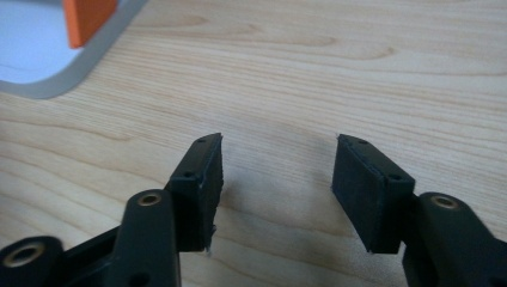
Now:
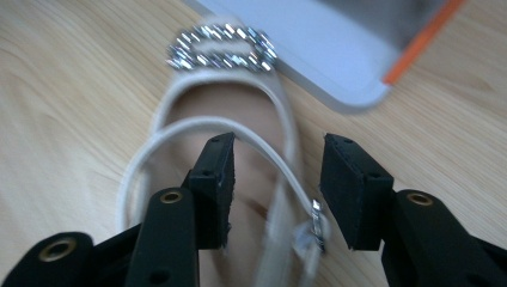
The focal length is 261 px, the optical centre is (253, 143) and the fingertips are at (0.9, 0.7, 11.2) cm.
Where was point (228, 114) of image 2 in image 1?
out of view
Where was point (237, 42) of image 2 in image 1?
out of view
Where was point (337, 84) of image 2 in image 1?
[21, 67]
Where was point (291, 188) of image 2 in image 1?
out of view
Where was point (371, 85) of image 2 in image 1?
[60, 55]
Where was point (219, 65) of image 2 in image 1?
out of view
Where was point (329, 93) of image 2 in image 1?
[5, 80]
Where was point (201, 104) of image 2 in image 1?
out of view
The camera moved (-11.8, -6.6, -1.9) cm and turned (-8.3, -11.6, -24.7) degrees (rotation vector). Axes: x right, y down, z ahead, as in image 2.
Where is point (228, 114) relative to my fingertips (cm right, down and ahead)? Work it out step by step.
In image 1: out of view, so can't triangulate
Depth by eye ≈ 16.3 cm
Right of the camera = (x − centre x) × depth / focal length = (228 − 253) × 16.3 / 261 = -1.6 cm
Down from the camera = (y − centre y) × depth / focal length = (114 − 143) × 16.3 / 261 = -1.8 cm
From the fingertips = (right, down, depth) − fingertips = (-1.6, -1.8, 16.3) − (0.9, 0.7, 11.2) = (-2.5, -2.5, 5.1) cm
Is that point where the fingertips would close? no
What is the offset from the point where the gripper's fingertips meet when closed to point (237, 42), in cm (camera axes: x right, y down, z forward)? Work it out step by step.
In image 1: out of view, so can't triangulate
Depth by eye ≈ 14.7 cm
Right of the camera = (x − centre x) × depth / focal length = (237 − 253) × 14.7 / 261 = -0.9 cm
Down from the camera = (y − centre y) × depth / focal length = (42 − 143) × 14.7 / 261 = -5.7 cm
From the fingertips = (right, down, depth) − fingertips = (-0.9, -5.7, 14.7) − (0.9, 0.7, 11.2) = (-1.8, -6.4, 3.5) cm
Is that point where the fingertips would close? no
